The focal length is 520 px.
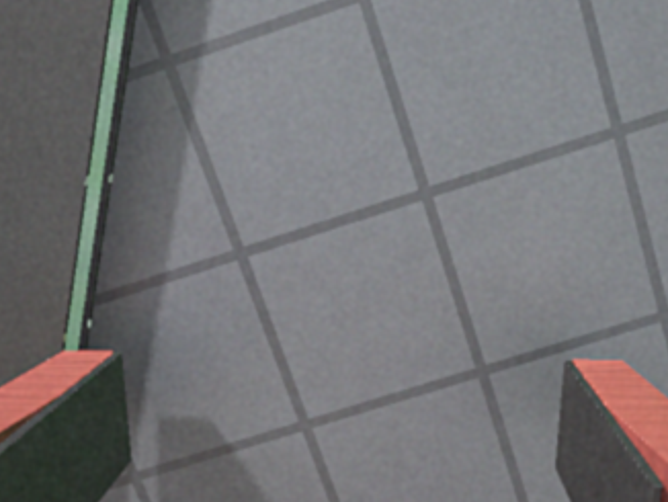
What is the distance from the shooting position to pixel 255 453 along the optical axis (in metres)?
0.121

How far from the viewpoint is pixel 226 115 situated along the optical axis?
10.7cm

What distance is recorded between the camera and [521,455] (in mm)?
114

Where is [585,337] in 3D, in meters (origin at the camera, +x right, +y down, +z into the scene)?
(0.054, 0.019, 0.107)

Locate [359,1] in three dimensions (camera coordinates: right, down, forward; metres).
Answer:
(0.005, -0.049, 0.099)

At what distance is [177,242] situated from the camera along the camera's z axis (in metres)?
0.113

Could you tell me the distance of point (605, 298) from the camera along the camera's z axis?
0.105 meters

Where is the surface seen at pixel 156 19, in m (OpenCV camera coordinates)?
(-0.034, -0.046, 0.105)

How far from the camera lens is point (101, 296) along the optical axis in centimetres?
11.8

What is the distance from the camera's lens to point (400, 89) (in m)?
0.102

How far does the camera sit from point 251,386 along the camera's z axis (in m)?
0.118

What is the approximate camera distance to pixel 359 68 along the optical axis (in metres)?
0.102
